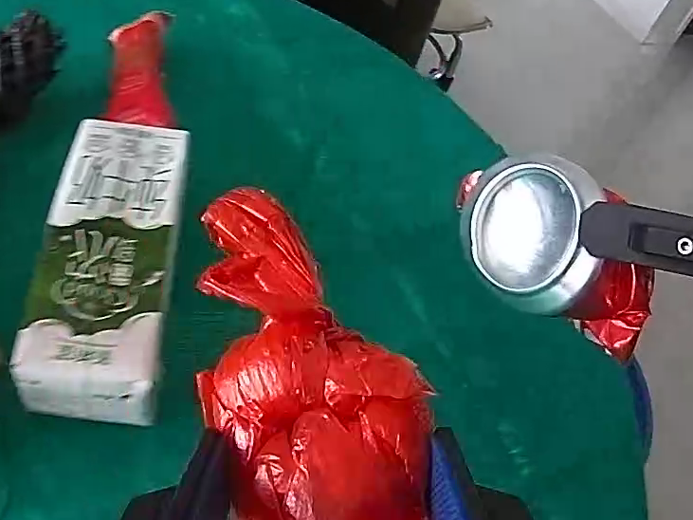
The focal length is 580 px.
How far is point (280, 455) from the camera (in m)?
0.109
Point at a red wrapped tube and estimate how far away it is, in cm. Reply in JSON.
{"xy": [139, 78], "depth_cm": 26.6}
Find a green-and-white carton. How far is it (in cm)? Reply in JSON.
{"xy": [97, 281], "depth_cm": 18.5}
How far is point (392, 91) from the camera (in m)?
0.358
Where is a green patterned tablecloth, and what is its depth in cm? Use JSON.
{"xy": [376, 128], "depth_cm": 33.1}
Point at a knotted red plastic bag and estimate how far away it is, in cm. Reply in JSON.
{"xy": [331, 434], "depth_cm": 10.9}
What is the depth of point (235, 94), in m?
0.314
